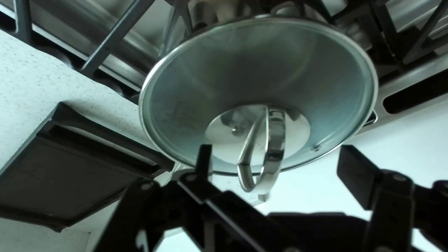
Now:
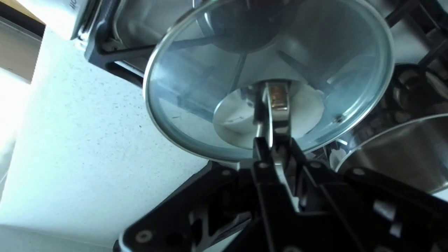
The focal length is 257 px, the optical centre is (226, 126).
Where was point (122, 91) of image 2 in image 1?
out of view
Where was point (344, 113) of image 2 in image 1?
moved
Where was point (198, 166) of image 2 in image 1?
[47, 109]
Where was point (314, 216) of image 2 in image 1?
on the gripper
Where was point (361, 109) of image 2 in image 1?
moved
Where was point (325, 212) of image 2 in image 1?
on the gripper
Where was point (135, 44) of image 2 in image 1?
out of view
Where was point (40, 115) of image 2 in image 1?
out of view
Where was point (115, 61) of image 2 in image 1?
out of view
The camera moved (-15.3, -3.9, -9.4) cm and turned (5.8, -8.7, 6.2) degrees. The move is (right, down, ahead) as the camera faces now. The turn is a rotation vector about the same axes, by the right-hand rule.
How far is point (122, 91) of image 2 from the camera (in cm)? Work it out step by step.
In image 1: out of view, so can't triangulate
Depth ≈ 38.0 cm
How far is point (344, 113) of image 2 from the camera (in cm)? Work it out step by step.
In image 1: it moved, so can't triangulate
Depth ≈ 20.2 cm
